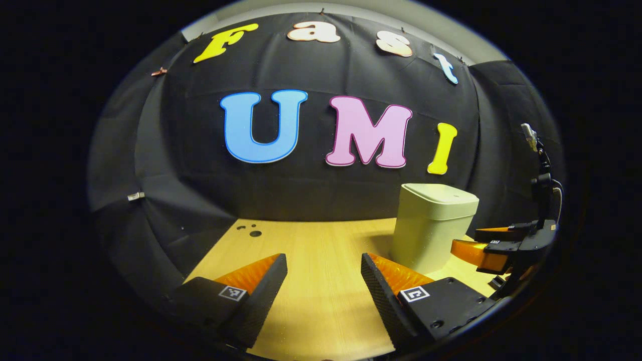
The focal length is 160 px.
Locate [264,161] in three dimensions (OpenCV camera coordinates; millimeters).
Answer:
(-223, -109, 585)

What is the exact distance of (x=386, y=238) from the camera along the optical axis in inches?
24.51

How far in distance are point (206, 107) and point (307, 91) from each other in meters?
0.426

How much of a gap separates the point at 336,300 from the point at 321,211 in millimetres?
456

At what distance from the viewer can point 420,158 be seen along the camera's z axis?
635 mm

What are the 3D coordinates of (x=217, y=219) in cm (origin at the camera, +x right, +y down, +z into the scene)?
(-51.6, 18.8, 65.9)

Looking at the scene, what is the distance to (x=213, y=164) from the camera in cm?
56.2

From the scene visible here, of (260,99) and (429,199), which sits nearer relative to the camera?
(429,199)

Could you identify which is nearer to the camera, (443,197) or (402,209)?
(443,197)

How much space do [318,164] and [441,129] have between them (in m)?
0.623

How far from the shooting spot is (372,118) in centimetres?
57.5

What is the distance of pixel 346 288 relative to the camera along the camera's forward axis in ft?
1.203

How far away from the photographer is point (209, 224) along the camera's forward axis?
641mm

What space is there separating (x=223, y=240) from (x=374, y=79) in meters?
0.995

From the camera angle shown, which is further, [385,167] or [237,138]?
[385,167]

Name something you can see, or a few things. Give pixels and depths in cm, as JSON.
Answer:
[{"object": "bin", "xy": [432, 225], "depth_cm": 30.1}]

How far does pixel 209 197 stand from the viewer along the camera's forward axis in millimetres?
615

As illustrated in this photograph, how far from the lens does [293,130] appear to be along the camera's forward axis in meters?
0.560
